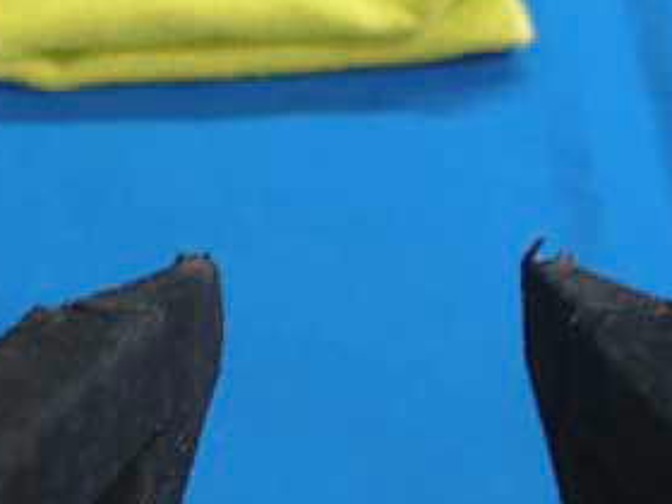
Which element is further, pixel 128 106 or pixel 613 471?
pixel 128 106

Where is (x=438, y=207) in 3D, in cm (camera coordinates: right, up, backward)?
(2.6, 1.1, -38.2)

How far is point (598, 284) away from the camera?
0.148m

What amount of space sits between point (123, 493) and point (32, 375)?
0.024m

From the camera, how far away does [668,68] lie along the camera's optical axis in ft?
1.353

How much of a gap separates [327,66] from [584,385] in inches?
11.21

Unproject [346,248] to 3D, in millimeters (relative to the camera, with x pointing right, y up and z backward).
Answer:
(3, 1, -375)

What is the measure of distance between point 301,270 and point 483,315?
0.046m

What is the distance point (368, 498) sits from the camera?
13.03 inches

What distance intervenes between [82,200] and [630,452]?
0.283 metres

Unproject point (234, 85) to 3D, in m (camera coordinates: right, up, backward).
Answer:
(-0.028, 0.045, -0.413)

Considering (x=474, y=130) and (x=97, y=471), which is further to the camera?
(x=474, y=130)

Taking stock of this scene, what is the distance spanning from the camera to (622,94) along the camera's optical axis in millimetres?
406

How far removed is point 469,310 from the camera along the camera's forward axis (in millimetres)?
361

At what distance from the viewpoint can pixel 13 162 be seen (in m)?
0.395

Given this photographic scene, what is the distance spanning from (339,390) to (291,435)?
0.016 meters

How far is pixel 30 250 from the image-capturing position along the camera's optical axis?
1.234 feet

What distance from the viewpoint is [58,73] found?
0.408 m

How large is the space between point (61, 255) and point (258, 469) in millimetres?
79

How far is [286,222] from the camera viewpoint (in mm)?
381

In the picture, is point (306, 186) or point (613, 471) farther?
point (306, 186)
